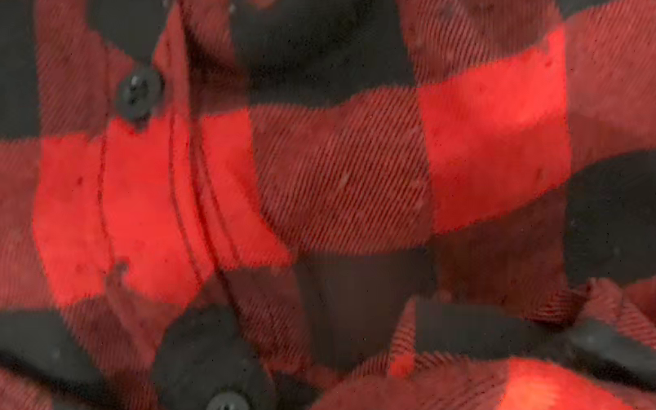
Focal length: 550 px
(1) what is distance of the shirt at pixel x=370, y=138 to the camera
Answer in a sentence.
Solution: The shirt at pixel x=370, y=138 sits about 117 millimeters away.
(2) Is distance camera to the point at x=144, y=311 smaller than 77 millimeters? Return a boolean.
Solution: False
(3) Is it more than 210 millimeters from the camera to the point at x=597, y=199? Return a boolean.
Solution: False
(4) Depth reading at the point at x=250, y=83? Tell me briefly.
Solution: Depth: 127 millimeters.
